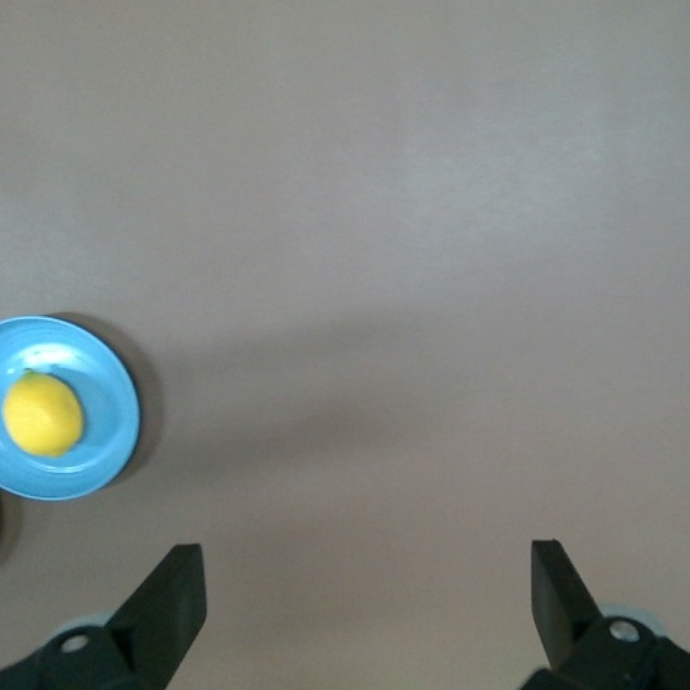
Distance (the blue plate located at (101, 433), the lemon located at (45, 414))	64 mm
